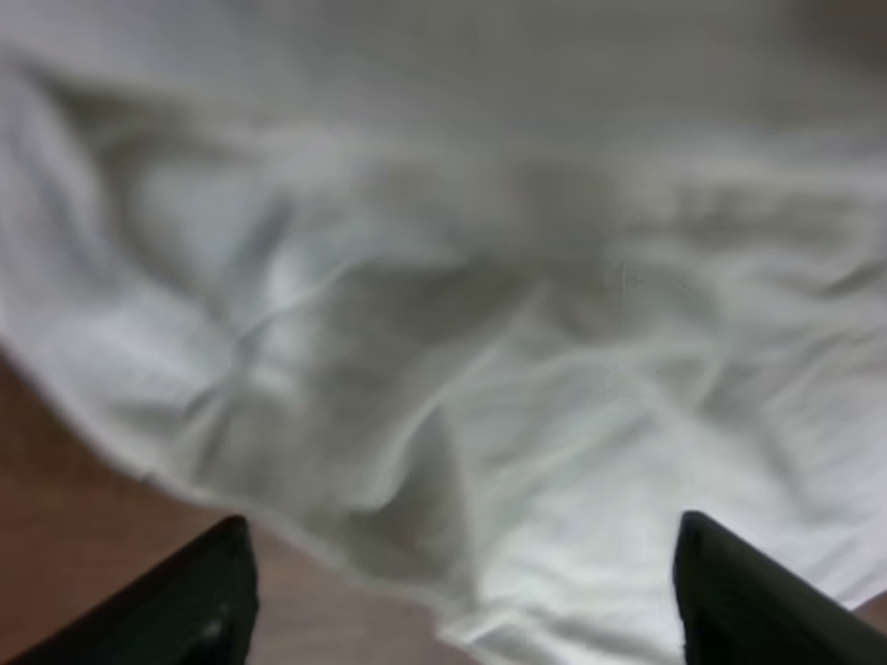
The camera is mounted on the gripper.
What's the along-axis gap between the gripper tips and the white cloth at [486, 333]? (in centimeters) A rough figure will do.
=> 2 centimetres
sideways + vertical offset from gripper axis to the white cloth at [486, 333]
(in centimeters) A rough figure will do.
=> right: 0 centimetres, up: 3 centimetres
